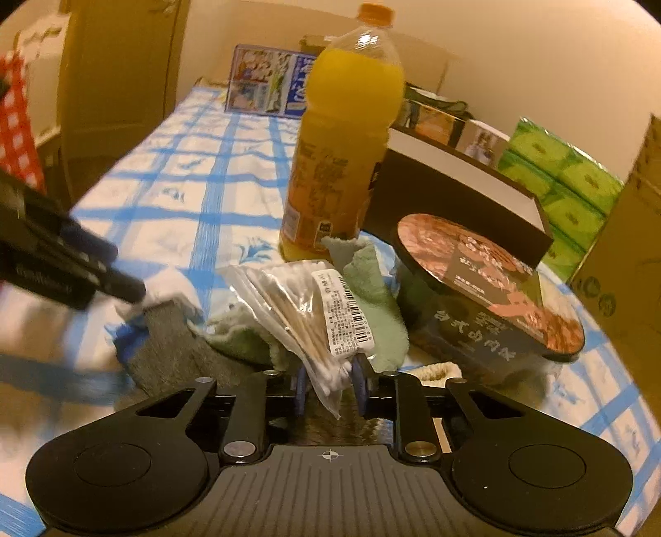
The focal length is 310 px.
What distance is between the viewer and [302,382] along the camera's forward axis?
4.17 inches

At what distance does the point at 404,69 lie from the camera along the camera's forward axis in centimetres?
146.7

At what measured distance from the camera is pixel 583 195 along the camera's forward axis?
1.376ft

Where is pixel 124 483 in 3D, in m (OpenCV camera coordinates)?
(-0.041, 0.040, 0.041)

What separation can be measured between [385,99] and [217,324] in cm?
22.2

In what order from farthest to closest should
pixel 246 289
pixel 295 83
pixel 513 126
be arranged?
1. pixel 513 126
2. pixel 295 83
3. pixel 246 289

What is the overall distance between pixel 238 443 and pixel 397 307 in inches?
8.59

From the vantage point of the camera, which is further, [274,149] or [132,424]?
[274,149]

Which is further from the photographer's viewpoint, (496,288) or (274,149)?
(274,149)

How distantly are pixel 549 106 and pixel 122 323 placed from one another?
151.3cm

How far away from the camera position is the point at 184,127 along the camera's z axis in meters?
0.611

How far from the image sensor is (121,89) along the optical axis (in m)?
1.193

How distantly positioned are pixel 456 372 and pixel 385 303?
8.6 cm

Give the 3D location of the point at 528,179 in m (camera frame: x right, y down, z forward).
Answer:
(0.402, -0.215, 0.508)

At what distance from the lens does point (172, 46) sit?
1.134m

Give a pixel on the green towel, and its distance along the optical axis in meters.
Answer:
(371, 289), 0.263 meters

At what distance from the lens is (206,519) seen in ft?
0.127

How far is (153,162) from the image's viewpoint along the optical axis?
430 millimetres
